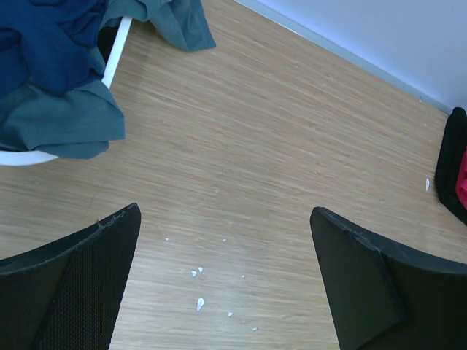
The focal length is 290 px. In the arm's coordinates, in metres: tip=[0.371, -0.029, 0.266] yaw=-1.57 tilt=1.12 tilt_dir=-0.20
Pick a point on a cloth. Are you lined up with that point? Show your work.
Cloth: pixel (46, 34)
Spot straight below the gripper: (155, 226)
Gap right in the picture ≈ -0.122 m
Gap up in the picture ≈ 0.166 m
Picture right, in the arm's axes = (cos(yaw), sin(yaw)) = (cos(-1.57), sin(-1.57)) = (0.001, -1.000)
Picture up, in the arm's axes = (-sin(yaw), cos(yaw)) = (1.000, 0.001)
Move = gap right · picture right + gap up · picture up = -0.122 · (0.001, -1.000) + 0.166 · (1.000, 0.001) = (0.166, 0.122) m
Target = tip + move = (0.371, -0.029) + (0.166, 0.122) = (0.537, 0.093) m
Distance to move = √(0.166² + 0.122²) = 0.206 m
Lined up (within 0.02 m)? 0.206 ≥ 0.02, so no
